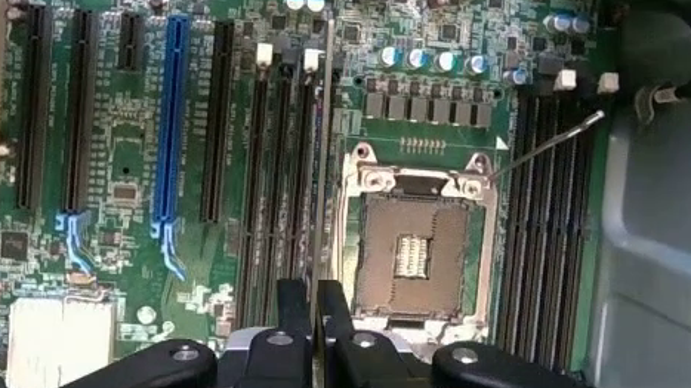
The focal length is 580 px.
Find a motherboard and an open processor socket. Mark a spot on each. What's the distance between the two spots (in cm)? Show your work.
Motherboard: pixel (119, 261), depth ≈ 26.6 cm
Open processor socket: pixel (420, 237), depth ≈ 27.3 cm
Offset across the image ≈ 14.0 cm
Depth offset = 27.3 − 26.6 = 0.7 cm
Total distance = √(offset across the image² + depth offset²) = √(14.0² + 0.7²) = 14.0 cm
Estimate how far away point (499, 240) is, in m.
0.28
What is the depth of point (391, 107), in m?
0.26
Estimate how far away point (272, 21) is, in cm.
26.6
